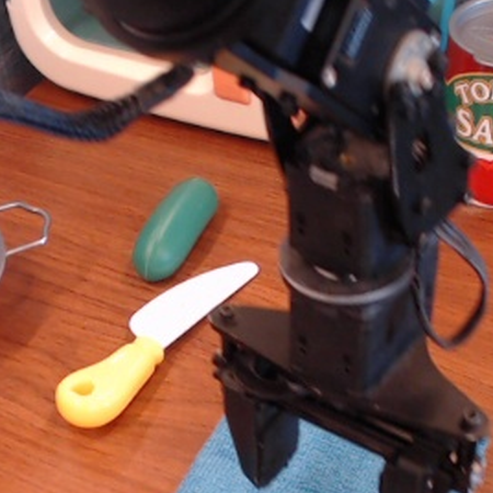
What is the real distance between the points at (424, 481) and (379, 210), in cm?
9.2
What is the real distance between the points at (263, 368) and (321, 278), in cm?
6.9
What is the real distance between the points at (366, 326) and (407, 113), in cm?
7.3
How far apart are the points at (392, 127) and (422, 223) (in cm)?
4.0
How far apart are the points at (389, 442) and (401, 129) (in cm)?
11.8
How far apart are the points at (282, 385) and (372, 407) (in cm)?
4.3
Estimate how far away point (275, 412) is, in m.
0.39
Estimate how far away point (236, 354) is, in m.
0.38
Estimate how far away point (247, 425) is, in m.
0.39
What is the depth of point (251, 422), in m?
0.38
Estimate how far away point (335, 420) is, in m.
0.37
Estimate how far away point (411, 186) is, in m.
0.29
